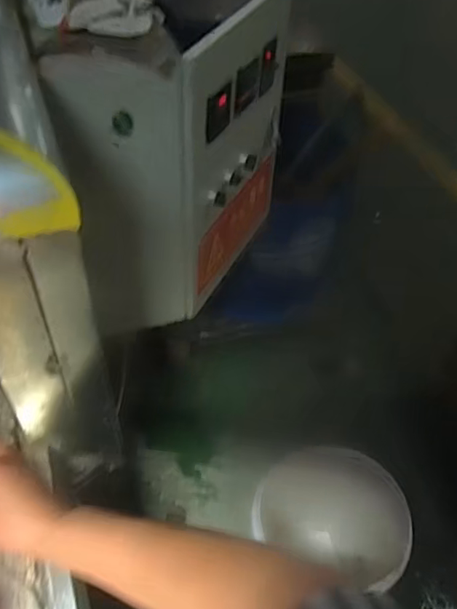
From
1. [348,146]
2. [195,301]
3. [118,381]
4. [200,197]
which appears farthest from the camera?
[348,146]

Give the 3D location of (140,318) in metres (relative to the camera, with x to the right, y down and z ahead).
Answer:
(-0.166, 0.028, 1.045)

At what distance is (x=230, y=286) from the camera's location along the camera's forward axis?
1745 millimetres

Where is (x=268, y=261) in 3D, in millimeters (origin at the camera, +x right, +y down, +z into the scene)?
(127, -130, 1740)

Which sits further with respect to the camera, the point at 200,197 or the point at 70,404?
the point at 200,197

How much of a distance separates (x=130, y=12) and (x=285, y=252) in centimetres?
101.5

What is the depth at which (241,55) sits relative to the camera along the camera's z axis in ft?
2.914

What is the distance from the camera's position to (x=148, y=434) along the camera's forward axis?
5.502 ft

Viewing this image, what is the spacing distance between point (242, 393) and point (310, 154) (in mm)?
749

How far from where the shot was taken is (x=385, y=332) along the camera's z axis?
1661mm

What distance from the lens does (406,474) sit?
1.510 m

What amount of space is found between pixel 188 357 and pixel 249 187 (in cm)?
74.3

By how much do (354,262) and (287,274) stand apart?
0.678 ft

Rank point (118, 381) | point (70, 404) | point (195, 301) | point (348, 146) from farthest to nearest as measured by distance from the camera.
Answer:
point (348, 146) > point (118, 381) > point (195, 301) > point (70, 404)

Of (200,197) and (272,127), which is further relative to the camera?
(272,127)

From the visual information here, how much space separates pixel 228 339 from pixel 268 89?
0.870 meters

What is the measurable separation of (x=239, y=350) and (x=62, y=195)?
1.279 meters

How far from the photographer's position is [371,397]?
1674mm

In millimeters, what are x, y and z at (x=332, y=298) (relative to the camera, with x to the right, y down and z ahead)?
(325, -15, 1722)

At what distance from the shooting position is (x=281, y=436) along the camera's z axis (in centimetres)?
171.3

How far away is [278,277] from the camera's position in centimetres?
174.3

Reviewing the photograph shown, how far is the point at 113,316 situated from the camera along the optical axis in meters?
1.008

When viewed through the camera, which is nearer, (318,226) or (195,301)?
(195,301)
